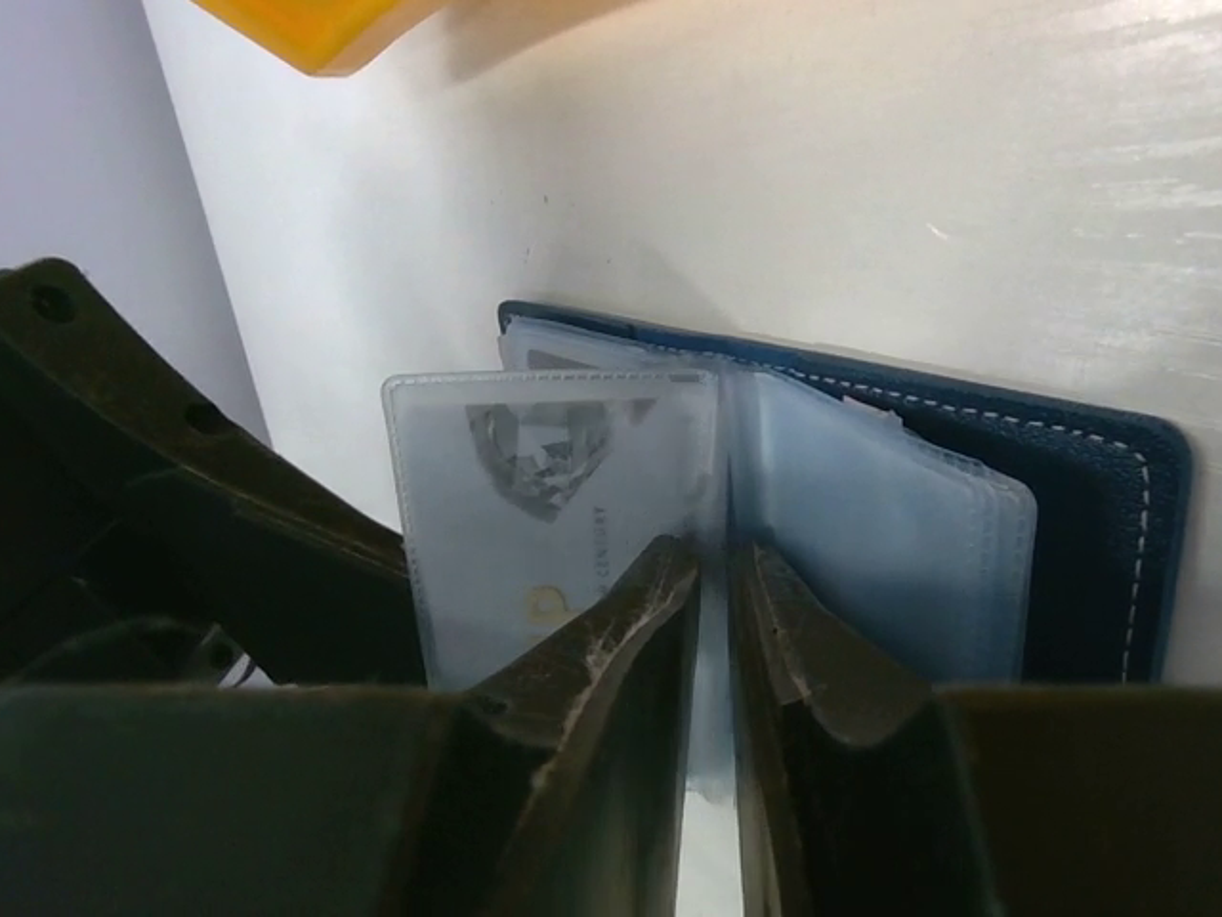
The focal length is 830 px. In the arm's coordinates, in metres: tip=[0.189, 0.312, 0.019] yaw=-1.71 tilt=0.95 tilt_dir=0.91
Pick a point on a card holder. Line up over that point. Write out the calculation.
Card holder: at (1100, 459)
Going straight down, the gripper lands at: (713, 556)
Offset right in the image ≈ 0.060 m
Offset up in the image ≈ 0.040 m
Image right, in the arm's axes = (cos(yaw), sin(yaw)) = (cos(-1.71), sin(-1.71)) = (-0.139, -0.990)
Image up, in the arm's axes = (-sin(yaw), cos(yaw)) = (0.990, -0.139)
Move = offset right × image right + offset up × image up = 0.060 × (-0.139, -0.990) + 0.040 × (0.990, -0.139) = (0.031, -0.065) m
New position = tip + move = (0.189, 0.312) + (0.031, -0.065) = (0.220, 0.247) m
Distance to move = √(0.031² + (-0.065)²) = 0.072 m
Lined up to begin with (within 0.02 m)? 0.072 ≥ 0.02, so no
